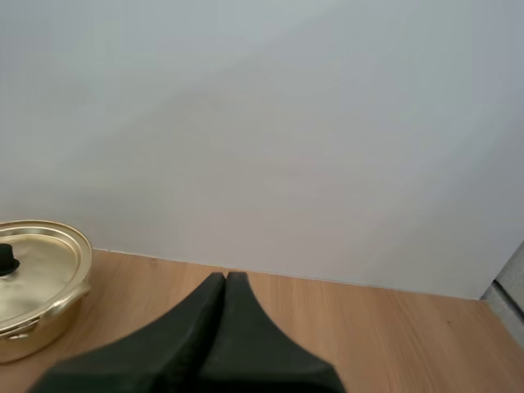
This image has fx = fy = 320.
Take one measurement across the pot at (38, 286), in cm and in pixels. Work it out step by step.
Real size ≈ 15.0 cm
Opposite edges: (46, 221), (46, 347)
Apparent size = 347 - 221 = 126 px
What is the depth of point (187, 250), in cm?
47.9
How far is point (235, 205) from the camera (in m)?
0.434
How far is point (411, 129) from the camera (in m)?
0.375
